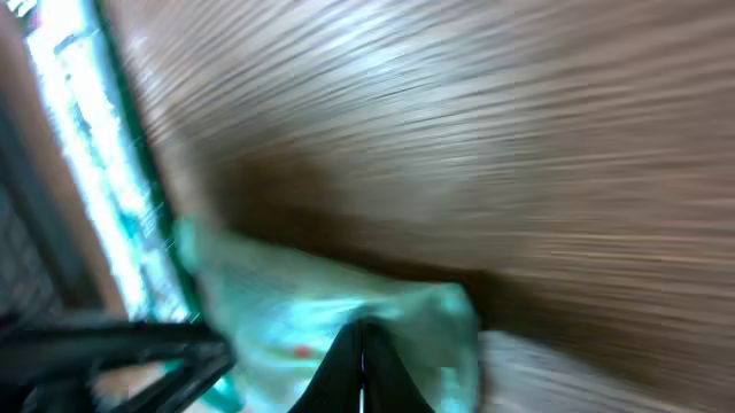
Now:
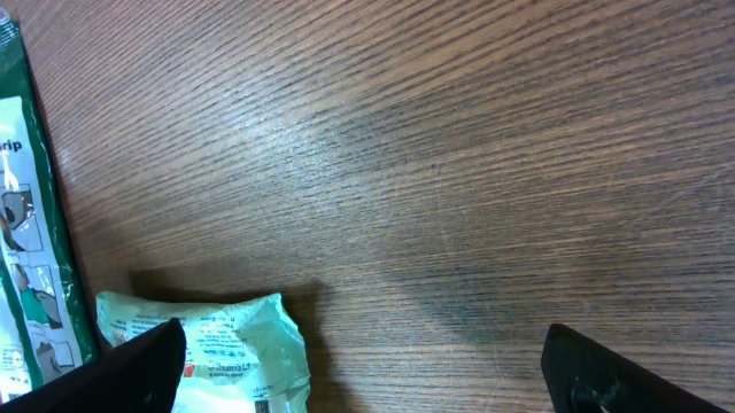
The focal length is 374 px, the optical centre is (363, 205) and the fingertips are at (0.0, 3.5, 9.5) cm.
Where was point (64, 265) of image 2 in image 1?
[149, 183]
